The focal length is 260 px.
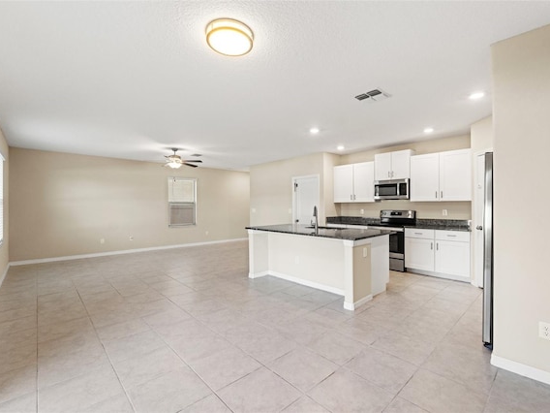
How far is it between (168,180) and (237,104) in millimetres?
5830

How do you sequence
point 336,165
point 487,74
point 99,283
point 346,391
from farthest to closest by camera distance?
1. point 336,165
2. point 99,283
3. point 487,74
4. point 346,391

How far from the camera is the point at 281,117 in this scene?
4031mm

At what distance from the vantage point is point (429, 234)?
4.75 m

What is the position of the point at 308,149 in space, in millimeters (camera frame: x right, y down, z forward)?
(816, -1353, 6242)

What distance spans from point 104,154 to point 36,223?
7.15 ft

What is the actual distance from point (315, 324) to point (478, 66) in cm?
312

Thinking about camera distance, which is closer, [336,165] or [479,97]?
[479,97]

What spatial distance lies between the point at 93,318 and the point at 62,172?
5.13 meters

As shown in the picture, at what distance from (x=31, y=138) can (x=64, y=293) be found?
3215 mm

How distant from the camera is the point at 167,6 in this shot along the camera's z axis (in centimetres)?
179

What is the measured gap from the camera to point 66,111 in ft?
12.6

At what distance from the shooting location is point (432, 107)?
3485 millimetres

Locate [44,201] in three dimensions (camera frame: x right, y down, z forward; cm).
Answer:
(-548, -13, 658)

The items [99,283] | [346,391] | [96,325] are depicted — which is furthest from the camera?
[99,283]

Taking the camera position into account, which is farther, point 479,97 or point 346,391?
point 479,97

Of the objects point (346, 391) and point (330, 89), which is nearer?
point (346, 391)

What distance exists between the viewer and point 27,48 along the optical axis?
236 cm

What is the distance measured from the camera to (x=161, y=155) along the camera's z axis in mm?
7103

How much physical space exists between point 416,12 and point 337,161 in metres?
5.10

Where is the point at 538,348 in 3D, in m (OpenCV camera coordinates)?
(2.00, 1.08, 1.89)

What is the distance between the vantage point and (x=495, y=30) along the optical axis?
1.93 meters

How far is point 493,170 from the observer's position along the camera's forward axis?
2.12 m
